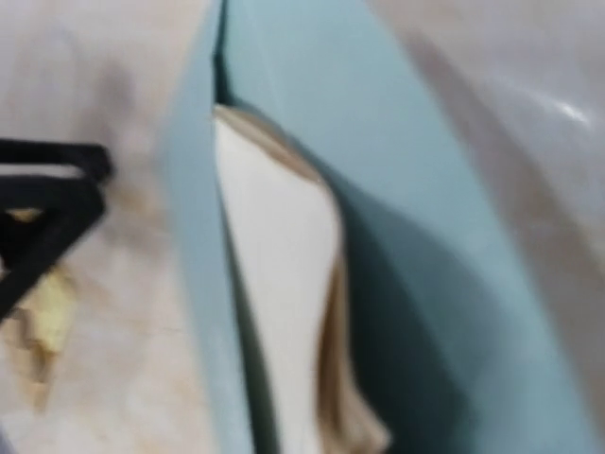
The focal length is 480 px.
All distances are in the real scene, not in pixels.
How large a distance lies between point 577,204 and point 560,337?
1.21 inches

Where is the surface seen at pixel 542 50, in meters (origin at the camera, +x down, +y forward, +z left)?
(-0.042, 0.103, -0.058)

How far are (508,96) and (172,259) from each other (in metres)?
0.14

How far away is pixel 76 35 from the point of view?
24.5cm

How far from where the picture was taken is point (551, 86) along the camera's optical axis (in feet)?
0.33

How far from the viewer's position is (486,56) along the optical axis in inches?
4.37

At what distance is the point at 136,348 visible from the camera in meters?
0.21

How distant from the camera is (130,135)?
0.21m

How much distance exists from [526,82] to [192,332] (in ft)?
0.46

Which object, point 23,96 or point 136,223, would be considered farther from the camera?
point 23,96

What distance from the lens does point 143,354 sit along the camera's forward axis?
203 millimetres

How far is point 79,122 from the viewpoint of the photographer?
0.783ft

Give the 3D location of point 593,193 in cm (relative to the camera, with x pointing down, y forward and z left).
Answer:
(-0.8, 9.7, -6.6)

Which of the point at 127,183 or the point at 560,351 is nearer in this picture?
the point at 560,351

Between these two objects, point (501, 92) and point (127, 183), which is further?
point (127, 183)

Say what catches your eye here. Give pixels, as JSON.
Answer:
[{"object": "letter", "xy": [274, 285]}]

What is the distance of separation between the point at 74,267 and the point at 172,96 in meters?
0.12

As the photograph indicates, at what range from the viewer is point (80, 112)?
0.782 ft
